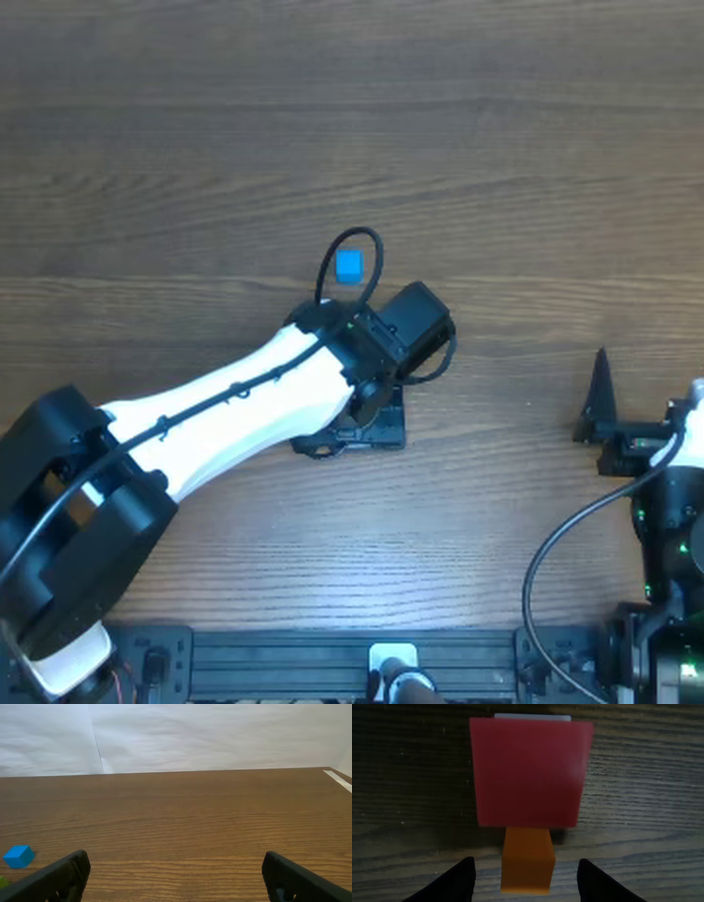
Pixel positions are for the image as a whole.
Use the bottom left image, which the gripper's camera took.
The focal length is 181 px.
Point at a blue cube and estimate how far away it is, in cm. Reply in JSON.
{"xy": [20, 856], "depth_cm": 29.9}
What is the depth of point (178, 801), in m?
0.48
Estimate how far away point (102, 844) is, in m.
0.35
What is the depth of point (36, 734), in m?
0.57
